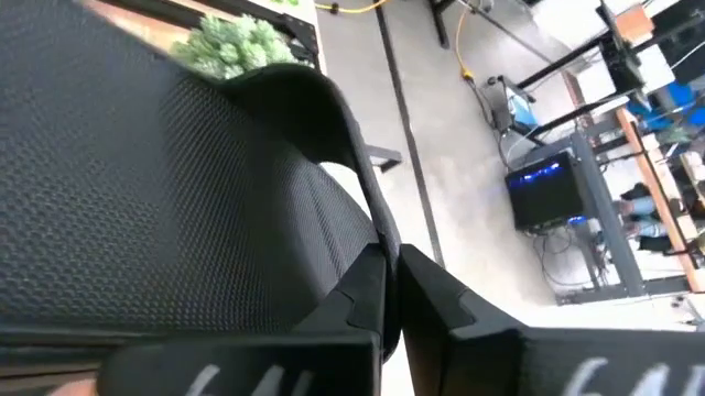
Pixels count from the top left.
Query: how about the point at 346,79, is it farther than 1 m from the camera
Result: yep
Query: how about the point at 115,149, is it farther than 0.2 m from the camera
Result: nope
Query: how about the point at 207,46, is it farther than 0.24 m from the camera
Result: yep
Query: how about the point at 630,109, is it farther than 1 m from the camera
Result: yep
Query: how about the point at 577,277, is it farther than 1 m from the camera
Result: yep
